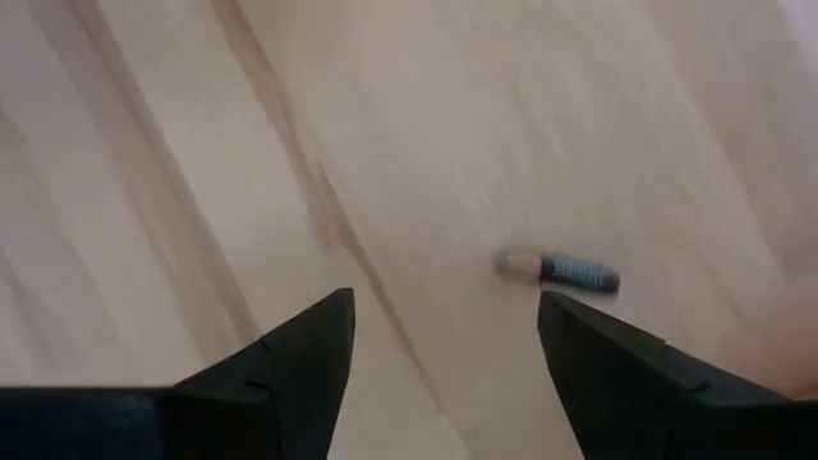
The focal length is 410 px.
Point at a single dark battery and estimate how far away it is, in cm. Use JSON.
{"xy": [561, 270], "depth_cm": 15.2}
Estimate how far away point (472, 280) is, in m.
0.154
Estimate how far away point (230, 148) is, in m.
0.153
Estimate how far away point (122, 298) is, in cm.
15.1
